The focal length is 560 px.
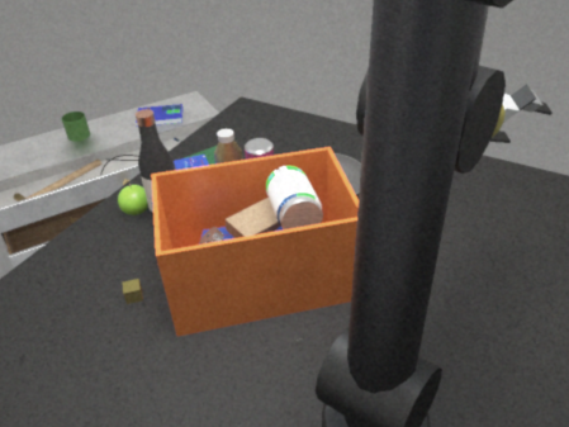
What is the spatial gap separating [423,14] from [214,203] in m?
0.647

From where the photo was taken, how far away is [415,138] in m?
0.428

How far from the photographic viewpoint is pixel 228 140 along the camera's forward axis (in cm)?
105.2

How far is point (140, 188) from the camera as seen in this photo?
1.097 m

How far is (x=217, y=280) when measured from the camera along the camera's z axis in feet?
2.683

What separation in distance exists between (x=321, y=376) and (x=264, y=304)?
0.768ft

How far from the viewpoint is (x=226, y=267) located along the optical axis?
806 mm

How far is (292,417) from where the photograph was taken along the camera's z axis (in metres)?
0.753

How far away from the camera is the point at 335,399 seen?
65.0cm

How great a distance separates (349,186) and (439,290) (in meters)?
0.234

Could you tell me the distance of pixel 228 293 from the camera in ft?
2.750

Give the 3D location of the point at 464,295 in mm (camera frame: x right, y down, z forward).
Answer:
(293, 134, 906)

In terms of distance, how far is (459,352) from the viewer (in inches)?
32.27

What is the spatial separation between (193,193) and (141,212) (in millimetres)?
195

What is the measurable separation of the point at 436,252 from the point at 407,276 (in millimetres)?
36

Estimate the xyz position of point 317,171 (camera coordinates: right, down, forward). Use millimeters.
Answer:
(57, -73, 978)

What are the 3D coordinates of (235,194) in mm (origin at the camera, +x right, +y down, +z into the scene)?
(-85, -33, 970)
